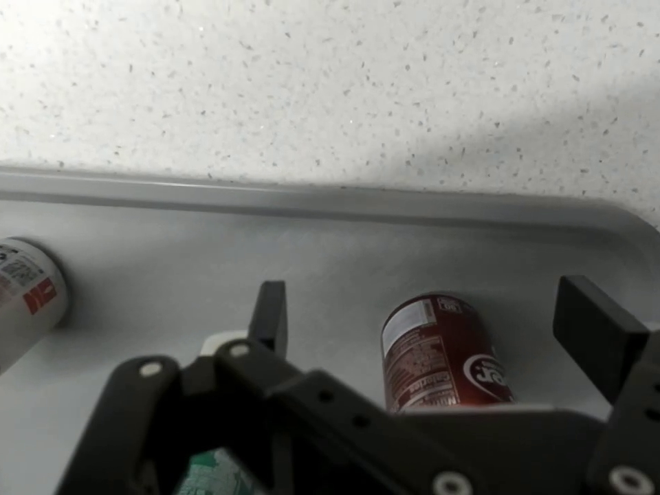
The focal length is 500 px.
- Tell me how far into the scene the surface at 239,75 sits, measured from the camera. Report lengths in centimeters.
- 23.9 centimeters
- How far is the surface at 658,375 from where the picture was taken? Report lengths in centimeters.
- 9.5 centimeters
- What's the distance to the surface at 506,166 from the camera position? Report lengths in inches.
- 9.8 inches
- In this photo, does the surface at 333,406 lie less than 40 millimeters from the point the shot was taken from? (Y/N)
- N
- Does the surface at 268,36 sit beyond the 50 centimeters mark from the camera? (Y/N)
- N
